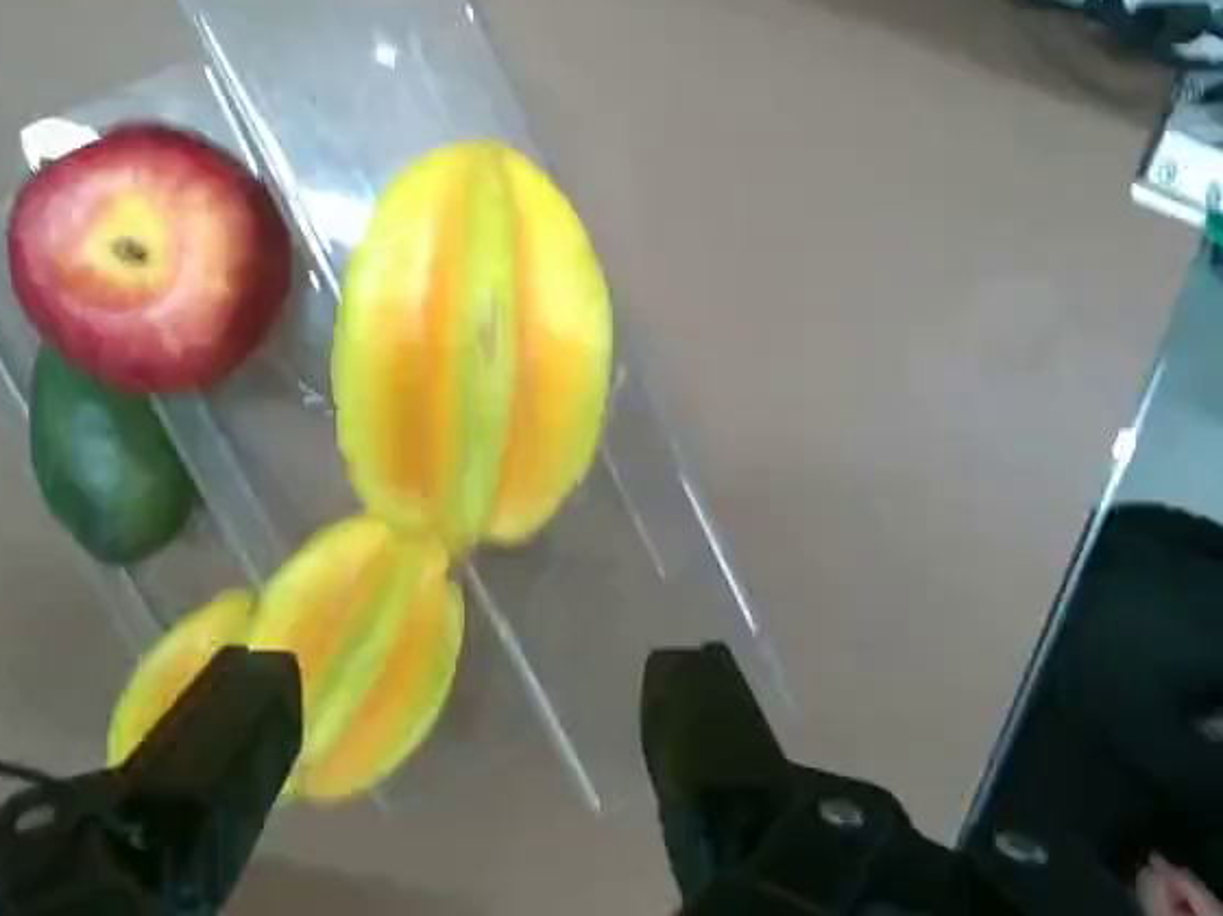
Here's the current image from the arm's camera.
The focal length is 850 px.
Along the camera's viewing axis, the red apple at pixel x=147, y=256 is 23.4 centimetres out.
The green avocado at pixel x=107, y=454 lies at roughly 31.2 centimetres from the camera.
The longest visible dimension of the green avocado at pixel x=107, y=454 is 9.0 centimetres.
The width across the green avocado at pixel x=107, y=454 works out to 5.0 centimetres.
